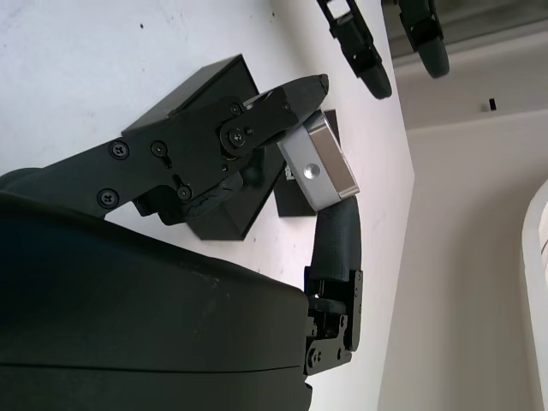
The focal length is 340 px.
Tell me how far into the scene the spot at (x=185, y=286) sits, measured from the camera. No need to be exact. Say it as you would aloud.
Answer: Sixty-four millimetres
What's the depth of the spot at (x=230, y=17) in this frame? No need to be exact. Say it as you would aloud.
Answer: Two hundred sixty-one millimetres
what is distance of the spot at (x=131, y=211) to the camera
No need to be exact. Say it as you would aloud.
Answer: One hundred sixty-five millimetres
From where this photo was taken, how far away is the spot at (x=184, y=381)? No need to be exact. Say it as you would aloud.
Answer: Sixty-two millimetres
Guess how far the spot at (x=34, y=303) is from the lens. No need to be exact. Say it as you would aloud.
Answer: Forty-six millimetres
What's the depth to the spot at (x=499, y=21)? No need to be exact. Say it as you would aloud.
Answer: One thousand five hundred thirty millimetres
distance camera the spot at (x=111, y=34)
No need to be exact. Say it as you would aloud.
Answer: One hundred seventy-three millimetres
